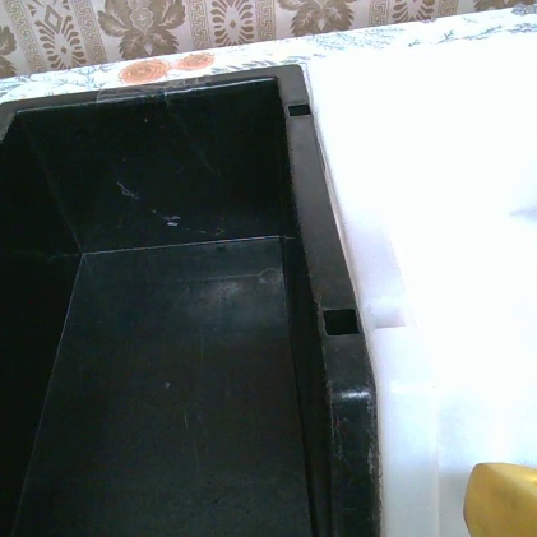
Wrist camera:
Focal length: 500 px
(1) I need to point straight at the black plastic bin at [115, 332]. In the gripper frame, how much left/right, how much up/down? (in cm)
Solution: The in-plane displacement from the gripper axis to the black plastic bin at [115, 332] amounts to 4.4 cm left and 3.2 cm down.
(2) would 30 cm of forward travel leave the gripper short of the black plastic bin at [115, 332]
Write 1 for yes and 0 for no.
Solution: 0
